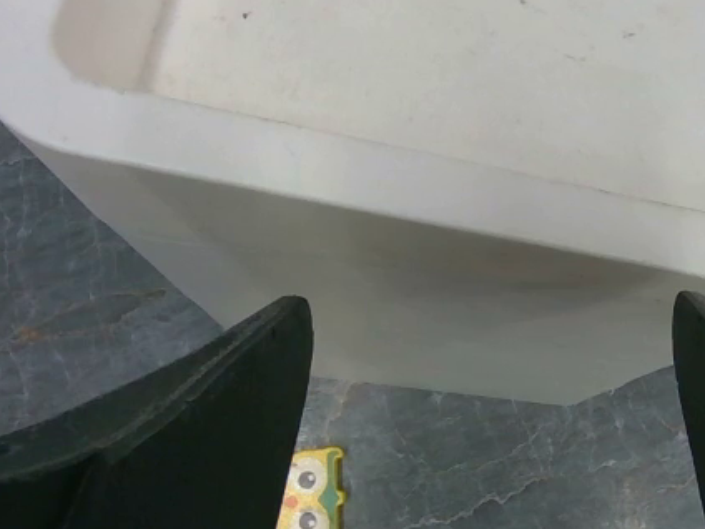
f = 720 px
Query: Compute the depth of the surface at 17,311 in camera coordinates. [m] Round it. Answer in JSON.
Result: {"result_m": 0.42}
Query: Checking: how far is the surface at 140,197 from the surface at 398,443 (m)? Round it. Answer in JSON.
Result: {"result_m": 0.26}
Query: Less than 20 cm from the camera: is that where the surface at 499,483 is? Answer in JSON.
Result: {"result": false}
